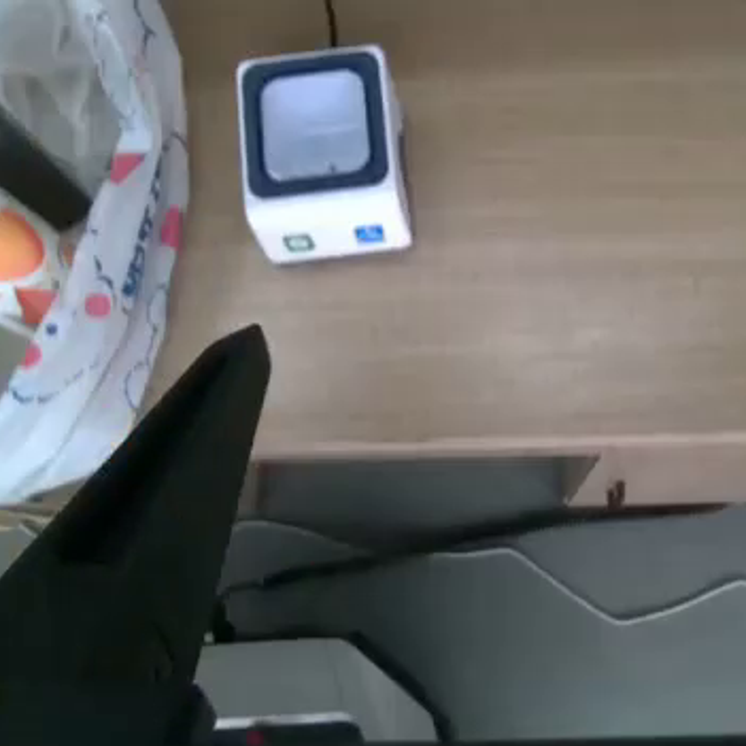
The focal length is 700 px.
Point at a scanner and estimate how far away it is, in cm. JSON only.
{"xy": [321, 147], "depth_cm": 41.0}
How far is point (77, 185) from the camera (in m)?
0.447
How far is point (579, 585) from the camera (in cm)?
106.9
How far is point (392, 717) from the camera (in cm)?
82.9
